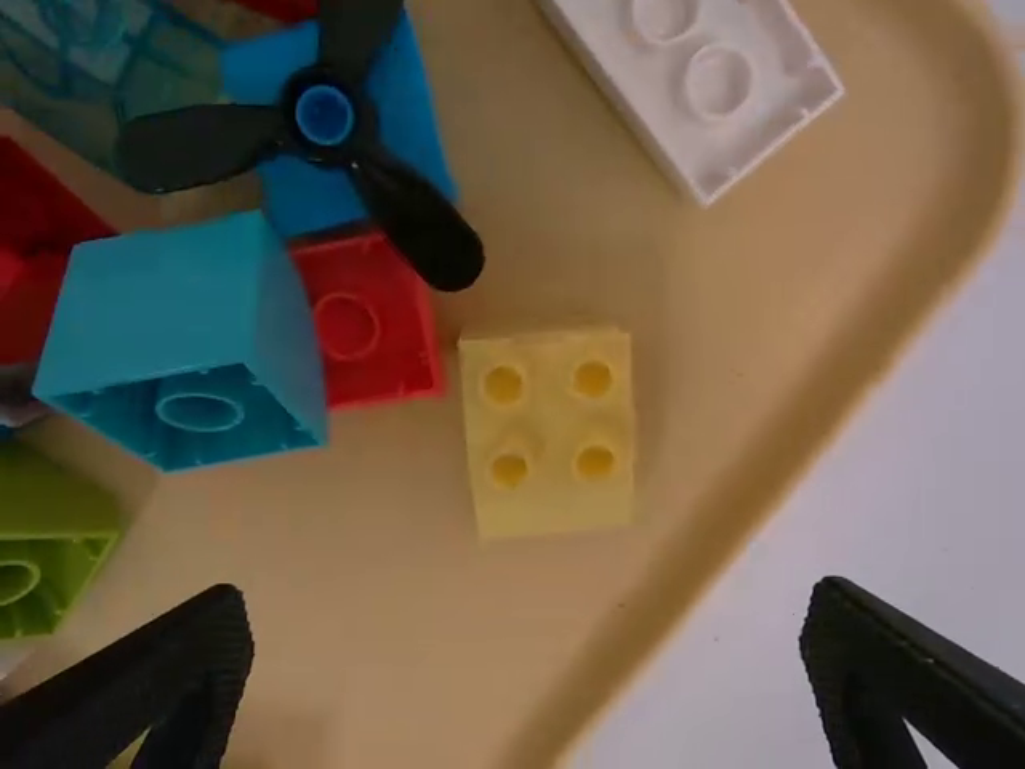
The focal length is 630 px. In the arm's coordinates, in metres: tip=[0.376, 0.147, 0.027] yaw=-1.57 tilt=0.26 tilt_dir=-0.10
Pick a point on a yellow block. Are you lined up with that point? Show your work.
Yellow block: pixel (551, 433)
Where the gripper would land: (524, 525)
Offset right in the image ≈ 0.006 m
Offset up in the image ≈ 0.020 m
Image right, in the arm's axes = (cos(yaw), sin(yaw)) = (cos(-1.57), sin(-1.57)) = (0.001, -1.000)
Image up, in the arm's axes = (-sin(yaw), cos(yaw)) = (1.000, 0.001)
Move = offset right × image right + offset up × image up = 0.006 × (0.001, -1.000) + 0.020 × (1.000, 0.001) = (0.020, -0.006) m
Goal = tip + move = (0.376, 0.147) + (0.020, -0.006) = (0.396, 0.141) m
Distance to move = √(0.020² + (-0.006)²) = 0.021 m
Lined up (within 0.02 m)? 0.021 ≥ 0.02, so no
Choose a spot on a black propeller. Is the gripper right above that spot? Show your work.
Black propeller: pixel (393, 194)
Where the gripper would land: (524, 525)
Offset right in the image ≈ -0.022 m
Offset up in the image ≈ 0.064 m
Image right, in the arm's axes = (cos(yaw), sin(yaw)) = (cos(-1.57), sin(-1.57)) = (0.001, -1.000)
Image up, in the arm's axes = (-sin(yaw), cos(yaw)) = (1.000, 0.001)
Move = offset right × image right + offset up × image up = -0.022 × (0.001, -1.000) + 0.064 × (1.000, 0.001) = (0.064, 0.022) m
Goal = tip + move = (0.376, 0.147) + (0.064, 0.022) = (0.440, 0.169) m
Distance to move = √(0.064² + 0.022²) = 0.068 m
Lined up (within 0.02 m)? 0.068 ≥ 0.02, so no
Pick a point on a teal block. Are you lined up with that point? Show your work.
Teal block: pixel (184, 335)
Where the gripper would land: (524, 525)
Offset right in the image ≈ -0.052 m
Offset up in the image ≈ 0.042 m
Image right, in the arm's axes = (cos(yaw), sin(yaw)) = (cos(-1.57), sin(-1.57)) = (0.001, -1.000)
Image up, in the arm's axes = (-sin(yaw), cos(yaw)) = (1.000, 0.001)
Move = offset right × image right + offset up × image up = -0.052 × (0.001, -1.000) + 0.042 × (1.000, 0.001) = (0.042, 0.052) m
Goal = tip + move = (0.376, 0.147) + (0.042, 0.052) = (0.418, 0.199) m
Distance to move = √(0.042² + 0.052²) = 0.067 m
Lined up (within 0.02 m)? 0.067 ≥ 0.02, so no
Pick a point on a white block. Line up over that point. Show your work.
White block: pixel (705, 82)
Where the gripper would land: (524, 525)
Offset right in the image ≈ 0.034 m
Offset up in the image ≈ 0.085 m
Image right, in the arm's axes = (cos(yaw), sin(yaw)) = (cos(-1.57), sin(-1.57)) = (0.001, -1.000)
Image up, in the arm's axes = (-sin(yaw), cos(yaw)) = (1.000, 0.001)
Move = offset right × image right + offset up × image up = 0.034 × (0.001, -1.000) + 0.085 × (1.000, 0.001) = (0.085, -0.034) m
Goal = tip + move = (0.376, 0.147) + (0.085, -0.034) = (0.461, 0.113) m
Distance to move = √(0.085² + (-0.034)²) = 0.092 m
Lined up to begin with (within 0.02 m)? 0.092 ≥ 0.02, so no
